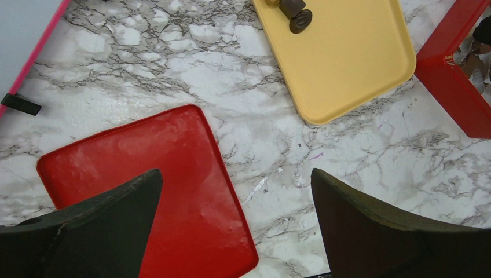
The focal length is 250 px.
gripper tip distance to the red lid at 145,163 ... 210 mm
